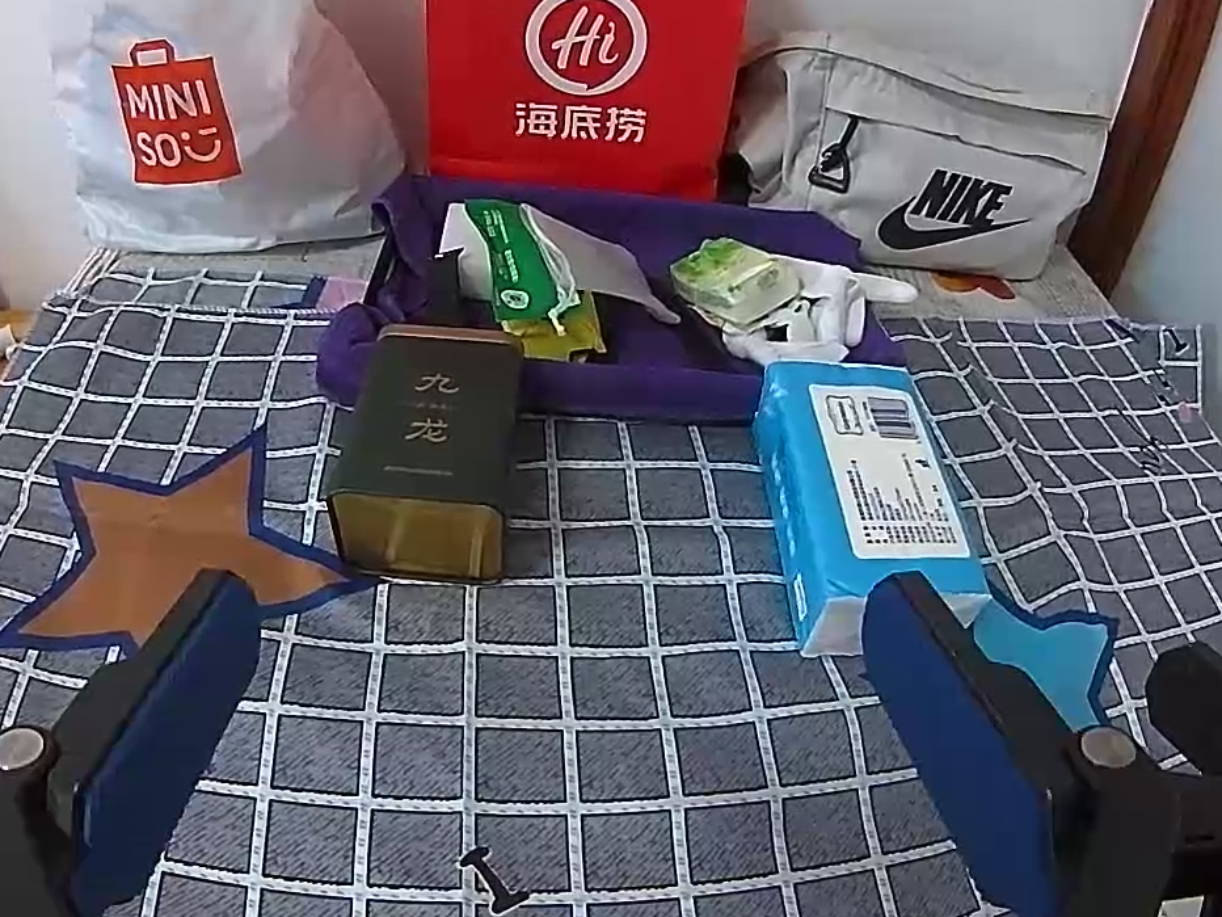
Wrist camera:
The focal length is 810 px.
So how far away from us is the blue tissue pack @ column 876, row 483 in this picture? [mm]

Approximately 376 mm

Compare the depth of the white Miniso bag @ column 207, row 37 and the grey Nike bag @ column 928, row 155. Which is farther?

The grey Nike bag

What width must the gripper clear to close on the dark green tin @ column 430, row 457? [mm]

Approximately 81 mm

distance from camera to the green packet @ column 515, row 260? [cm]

Approximately 50 cm

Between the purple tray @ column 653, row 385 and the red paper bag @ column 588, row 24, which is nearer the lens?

The purple tray

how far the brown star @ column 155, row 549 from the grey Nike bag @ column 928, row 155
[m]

Approximately 0.61 m

